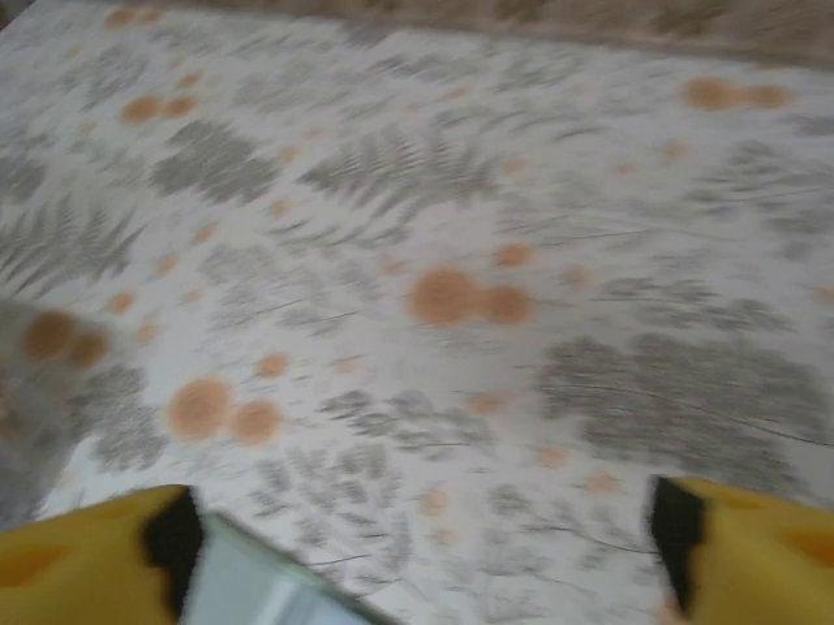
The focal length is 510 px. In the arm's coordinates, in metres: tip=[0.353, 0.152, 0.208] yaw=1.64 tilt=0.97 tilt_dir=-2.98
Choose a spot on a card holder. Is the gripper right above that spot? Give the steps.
Card holder: at (267, 589)
Spot straight below the gripper: (477, 569)
Error right in the picture ≈ -0.109 m
Error up in the picture ≈ -0.007 m
Picture right, in the arm's axes = (cos(yaw), sin(yaw)) = (cos(1.64), sin(1.64)) = (-0.069, 0.998)
Picture up, in the arm's axes = (-sin(yaw), cos(yaw)) = (-0.998, -0.069)
Move = error right * picture right + error up * picture up = -0.109 * (-0.069, 0.998) + (-0.007) * (-0.998, -0.069) = (0.015, -0.108) m
New position = tip + move = (0.353, 0.152) + (0.015, -0.108) = (0.368, 0.044) m
Length of the move = sqrt(0.015^2 + (-0.108)^2) = 0.109 m
Lined up (within 0.02 m)? 0.109 >= 0.02, so no
